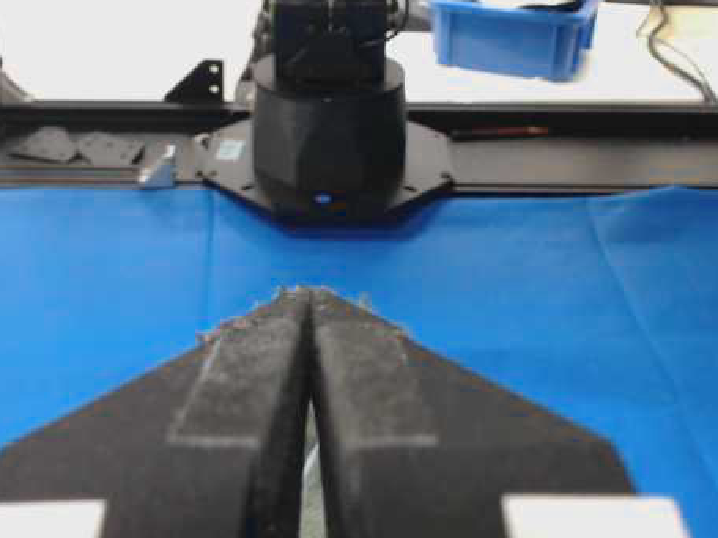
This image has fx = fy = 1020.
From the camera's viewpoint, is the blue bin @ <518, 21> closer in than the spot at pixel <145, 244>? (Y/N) N
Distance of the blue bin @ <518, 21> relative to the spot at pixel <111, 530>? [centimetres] 113.2 centimetres
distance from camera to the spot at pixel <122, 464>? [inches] 3.3 inches
